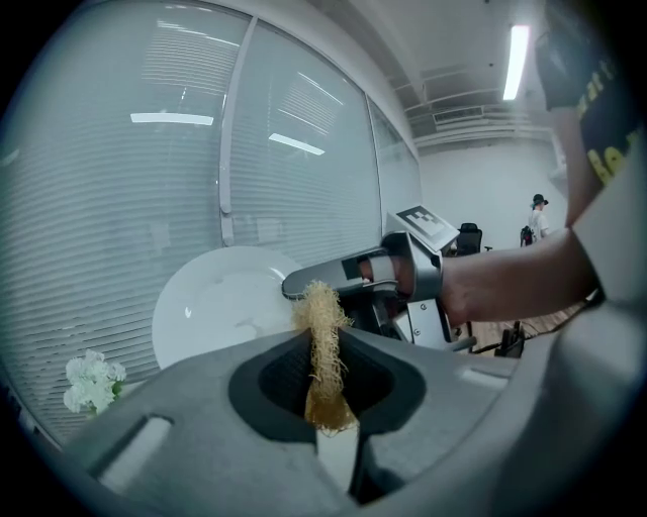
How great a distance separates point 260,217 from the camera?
0.493m

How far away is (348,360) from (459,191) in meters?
3.298

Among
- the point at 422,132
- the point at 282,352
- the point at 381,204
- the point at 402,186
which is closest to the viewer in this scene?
the point at 282,352

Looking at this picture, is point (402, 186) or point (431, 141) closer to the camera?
point (402, 186)

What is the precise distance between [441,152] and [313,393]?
3501 millimetres

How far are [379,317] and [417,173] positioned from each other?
9.654 feet

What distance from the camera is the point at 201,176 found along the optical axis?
0.341 metres

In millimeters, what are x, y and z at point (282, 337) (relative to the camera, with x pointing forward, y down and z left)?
(87, 51, 26)

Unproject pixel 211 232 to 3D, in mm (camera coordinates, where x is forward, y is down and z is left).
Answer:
(384, -69, 327)

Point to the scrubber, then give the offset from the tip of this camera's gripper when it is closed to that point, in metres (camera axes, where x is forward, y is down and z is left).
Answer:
(324, 348), offset (-0.014, 0.011, 0.008)

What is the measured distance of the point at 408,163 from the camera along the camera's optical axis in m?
1.817

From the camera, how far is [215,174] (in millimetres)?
368

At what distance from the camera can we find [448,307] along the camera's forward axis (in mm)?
115

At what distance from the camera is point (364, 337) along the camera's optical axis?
0.087m

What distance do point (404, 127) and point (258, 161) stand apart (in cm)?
250.6

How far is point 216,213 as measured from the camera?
388mm

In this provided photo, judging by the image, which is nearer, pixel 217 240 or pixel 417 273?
pixel 417 273

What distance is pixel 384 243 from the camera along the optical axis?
0.141m
